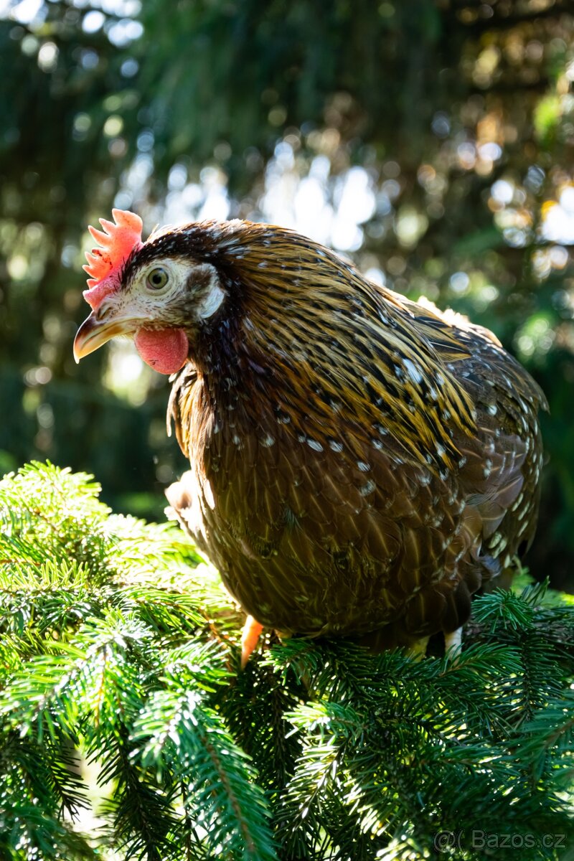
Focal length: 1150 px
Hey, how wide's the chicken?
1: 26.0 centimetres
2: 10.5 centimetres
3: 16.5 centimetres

3: 16.5 centimetres

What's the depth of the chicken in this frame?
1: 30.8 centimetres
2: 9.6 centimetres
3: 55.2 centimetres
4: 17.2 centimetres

3: 55.2 centimetres

